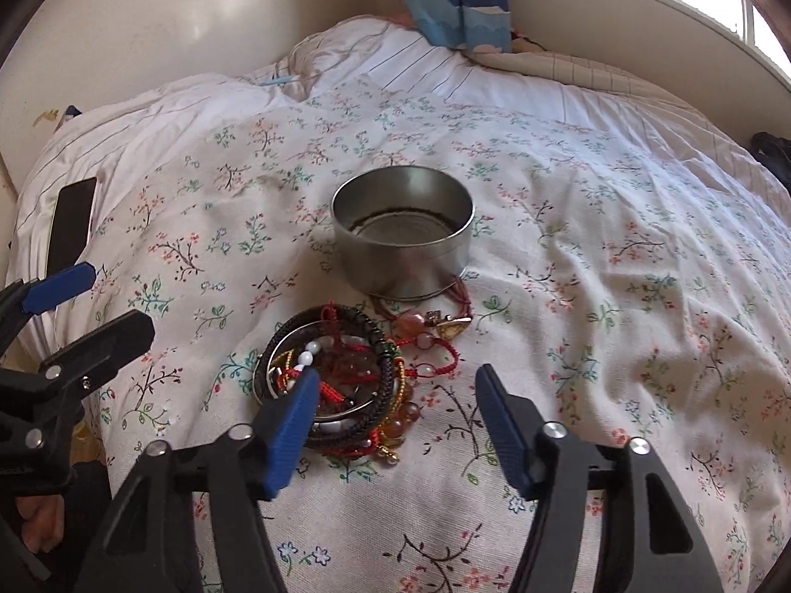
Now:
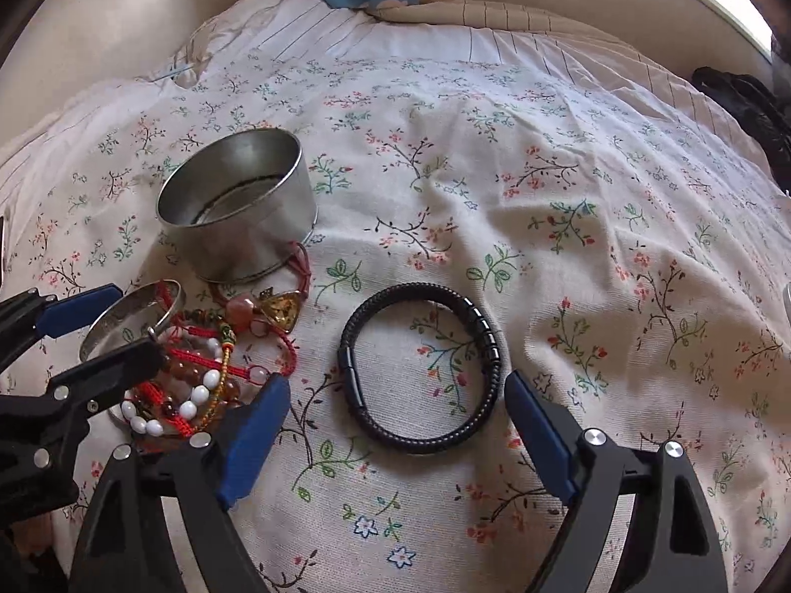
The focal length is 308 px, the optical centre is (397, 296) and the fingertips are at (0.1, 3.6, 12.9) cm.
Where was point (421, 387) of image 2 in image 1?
[551, 404]
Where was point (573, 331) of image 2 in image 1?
[658, 371]
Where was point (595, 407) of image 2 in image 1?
[666, 428]
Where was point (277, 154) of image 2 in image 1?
[439, 194]
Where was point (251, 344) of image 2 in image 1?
[417, 355]
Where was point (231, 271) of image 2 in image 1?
[395, 289]
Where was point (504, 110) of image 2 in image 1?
[607, 185]
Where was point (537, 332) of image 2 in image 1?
[634, 369]
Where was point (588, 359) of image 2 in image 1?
[664, 392]
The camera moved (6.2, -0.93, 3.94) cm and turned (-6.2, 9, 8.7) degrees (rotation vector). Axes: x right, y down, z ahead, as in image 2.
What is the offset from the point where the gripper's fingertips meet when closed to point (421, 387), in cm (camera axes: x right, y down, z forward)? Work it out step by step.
Same point in image 1: (551, 404)
Lens distortion: too large to triangulate
Depth ~ 13.3 cm
Right of the camera = (x - centre x) * depth / focal length = (421 - 397) * 13.3 / 308 = 1.0 cm
Down from the camera = (y - centre y) * depth / focal length = (387 - 296) * 13.3 / 308 = 3.9 cm
From the fingertips = (right, down, depth) - fingertips = (1.0, 3.9, 13.3) - (0.1, 3.6, 12.9) = (0.9, 0.3, 0.4) cm
Between the fingers? yes
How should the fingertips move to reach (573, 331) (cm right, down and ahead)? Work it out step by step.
Same point in image 1: (658, 371)
Lens distortion: too large to triangulate
Depth ~ 12.7 cm
Right of the camera ~ 8.3 cm
Down from the camera ~ 1.7 cm
From the fingertips = (right, down, depth) - fingertips = (8.3, 1.7, 12.7) - (0.1, 3.6, 12.9) = (8.2, -1.9, -0.2) cm
Between the fingers? no
